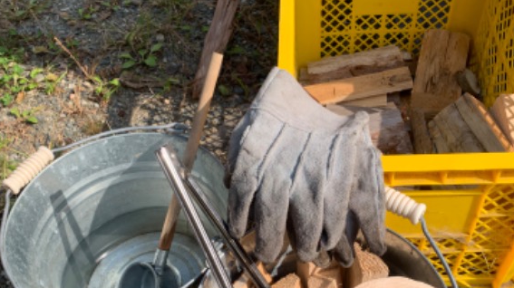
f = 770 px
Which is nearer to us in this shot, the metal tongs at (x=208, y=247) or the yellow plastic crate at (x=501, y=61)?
The metal tongs
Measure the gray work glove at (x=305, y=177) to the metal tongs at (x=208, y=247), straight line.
Roughly 13.1 cm
